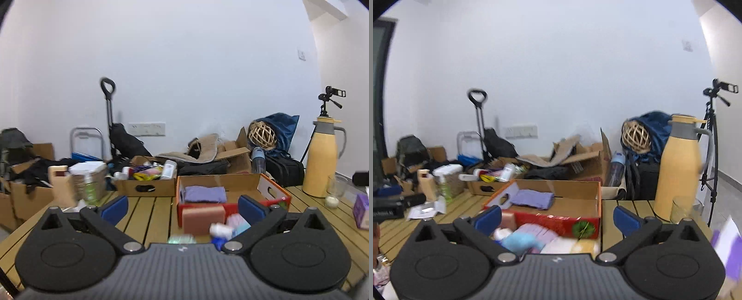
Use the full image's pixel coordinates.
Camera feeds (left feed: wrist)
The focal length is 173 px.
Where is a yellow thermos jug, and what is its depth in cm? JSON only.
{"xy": [320, 159], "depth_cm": 48.4}
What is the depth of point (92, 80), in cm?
104.7
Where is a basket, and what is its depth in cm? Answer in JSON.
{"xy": [100, 178], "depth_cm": 55.8}
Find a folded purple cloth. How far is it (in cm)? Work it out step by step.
Position in the image: (205, 194)
Edge pixels: (184, 194), (226, 195)
Span in pixels = √((226 - 184)² + (195 - 194)²) = 42 px
Physical span ≈ 13.8 cm
Distance from the camera = focal length × physical span / span in pixels = 173 × 13.8 / 42 = 56.8 cm
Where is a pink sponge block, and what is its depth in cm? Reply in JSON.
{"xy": [203, 219], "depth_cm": 36.9}
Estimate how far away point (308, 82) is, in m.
1.079
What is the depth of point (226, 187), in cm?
62.1
